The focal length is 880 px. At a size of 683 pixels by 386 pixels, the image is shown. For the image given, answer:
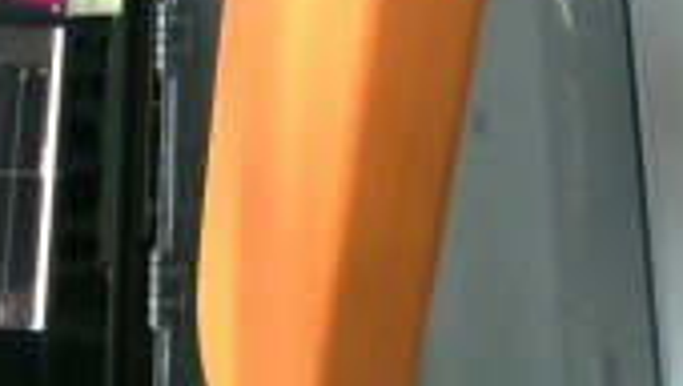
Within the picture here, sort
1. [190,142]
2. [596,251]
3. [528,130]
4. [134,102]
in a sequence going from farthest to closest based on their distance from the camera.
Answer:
[134,102], [190,142], [528,130], [596,251]

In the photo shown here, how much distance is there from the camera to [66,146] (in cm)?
169.7

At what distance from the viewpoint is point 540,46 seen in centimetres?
24.3

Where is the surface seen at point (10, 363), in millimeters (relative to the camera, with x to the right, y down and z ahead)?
(-620, 319, 1599)

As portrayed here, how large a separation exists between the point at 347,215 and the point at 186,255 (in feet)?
0.89

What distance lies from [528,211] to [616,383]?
0.142 feet

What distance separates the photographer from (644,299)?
207 millimetres

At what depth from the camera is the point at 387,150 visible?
79 millimetres

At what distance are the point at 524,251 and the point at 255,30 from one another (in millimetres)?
112

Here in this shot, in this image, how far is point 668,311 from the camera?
20.4 cm

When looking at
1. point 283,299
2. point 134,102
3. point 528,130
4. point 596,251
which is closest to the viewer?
point 283,299

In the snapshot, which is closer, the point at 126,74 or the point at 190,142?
the point at 190,142

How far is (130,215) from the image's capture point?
4.089 ft

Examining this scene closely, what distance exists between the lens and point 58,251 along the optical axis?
1.68 meters

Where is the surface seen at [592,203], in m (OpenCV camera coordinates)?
(0.057, 0.002, 0.206)

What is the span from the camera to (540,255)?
0.21 m

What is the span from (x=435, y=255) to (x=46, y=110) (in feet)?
5.55

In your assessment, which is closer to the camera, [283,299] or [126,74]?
[283,299]

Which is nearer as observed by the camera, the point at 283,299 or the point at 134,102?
the point at 283,299

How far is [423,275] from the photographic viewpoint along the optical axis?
83 mm

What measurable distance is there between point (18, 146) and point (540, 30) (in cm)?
155.5

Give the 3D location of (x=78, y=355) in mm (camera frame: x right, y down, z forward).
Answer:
(-498, 306, 1626)
